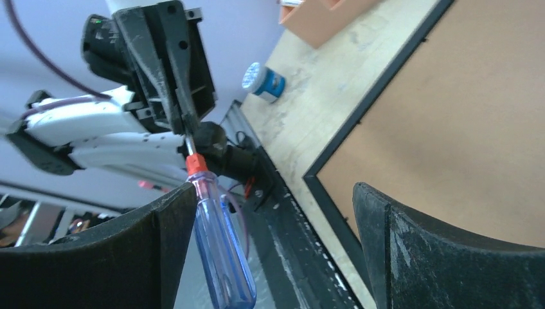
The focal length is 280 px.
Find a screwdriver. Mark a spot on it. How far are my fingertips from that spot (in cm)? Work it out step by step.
Where the fingertips would meet: pixel (274, 187), depth ≈ 15.0 cm
Screwdriver: pixel (229, 278), depth ≈ 11.7 cm
Ahead = object depth − fingertip depth = 11.7 − 15.0 = -3.3 cm
Right of the fingertips ≈ -1.9 cm
Down from the fingertips ≈ 3.5 cm
Straight-line distance = √(ahead² + right² + down²) = √((-3.3)² + (-1.9)² + 3.5²) = 5.2 cm
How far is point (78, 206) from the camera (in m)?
0.994
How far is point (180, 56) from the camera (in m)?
0.234
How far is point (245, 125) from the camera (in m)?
0.683
